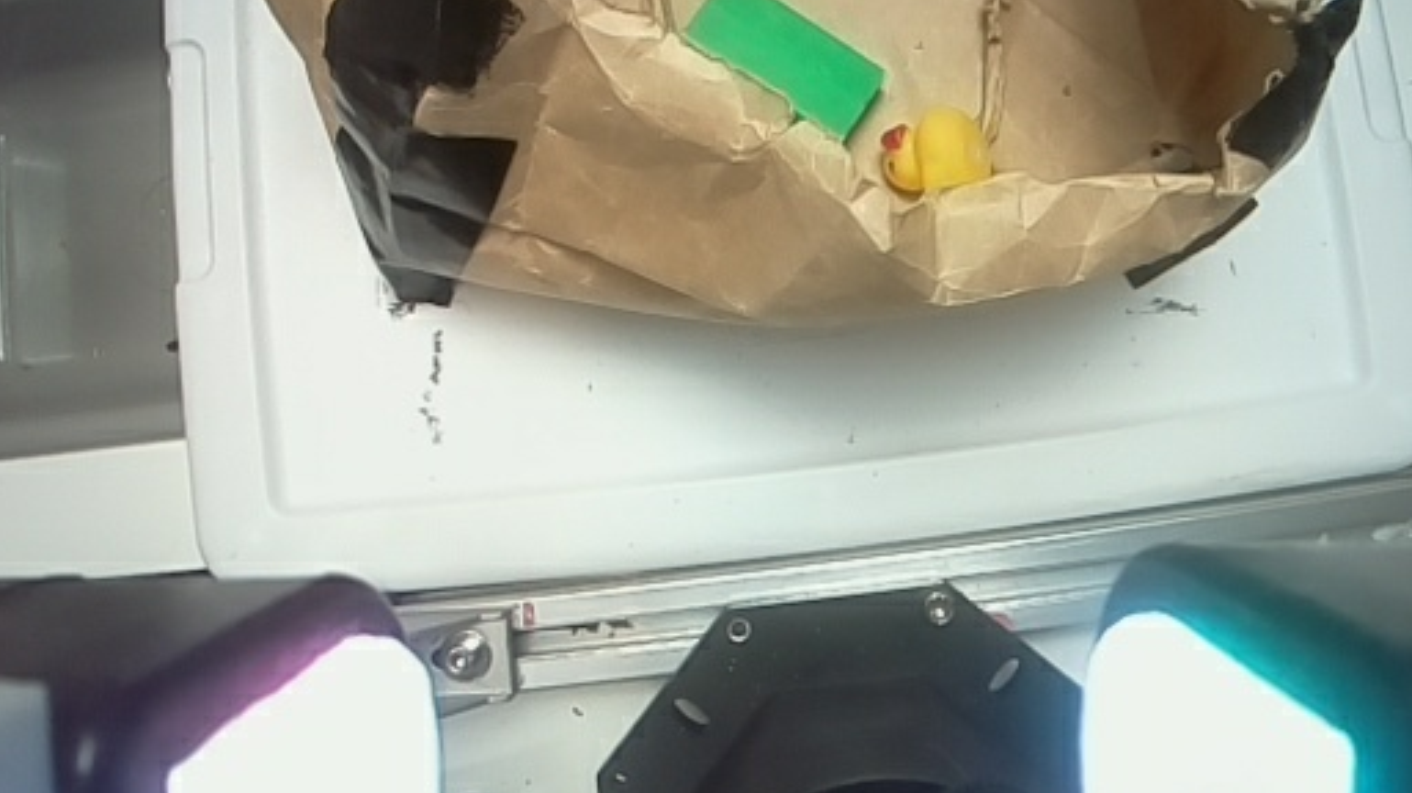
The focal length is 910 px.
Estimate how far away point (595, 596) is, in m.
0.287
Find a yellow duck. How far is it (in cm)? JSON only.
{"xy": [945, 152], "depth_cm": 27.3}
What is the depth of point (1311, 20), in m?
0.181
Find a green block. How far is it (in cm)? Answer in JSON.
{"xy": [741, 28], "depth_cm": 28.6}
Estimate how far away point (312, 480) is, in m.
0.291
